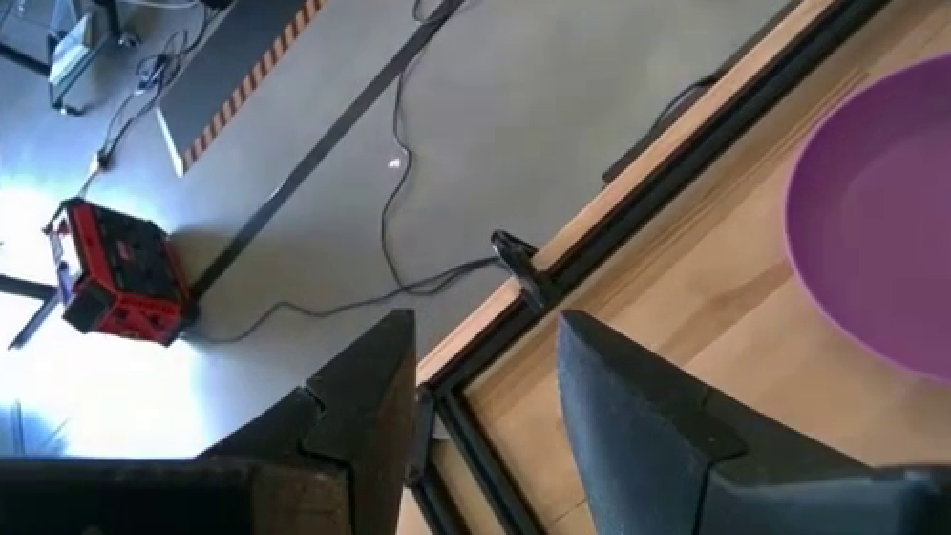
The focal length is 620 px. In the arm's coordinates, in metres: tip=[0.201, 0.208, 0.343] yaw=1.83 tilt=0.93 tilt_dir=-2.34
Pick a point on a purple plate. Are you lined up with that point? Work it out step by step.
Purple plate: at (915, 199)
Spot straight below the gripper: (788, 451)
Gap right in the image ≈ 0.099 m
Gap up in the image ≈ 0.140 m
Image right, in the arm's axes = (cos(yaw), sin(yaw)) = (cos(1.83), sin(1.83)) = (-0.256, 0.967)
Image up, in the arm's axes = (-sin(yaw), cos(yaw)) = (-0.967, -0.256)
Move = gap right × image right + gap up × image up = 0.099 × (-0.256, 0.967) + 0.140 × (-0.967, -0.256) = (-0.161, 0.060) m
New position = tip + move = (0.201, 0.208) + (-0.161, 0.060) = (0.040, 0.268) m
Distance to move = √((-0.161)² + 0.060²) = 0.172 m
Lined up (within 0.02 m)? 0.172 ≥ 0.02, so no
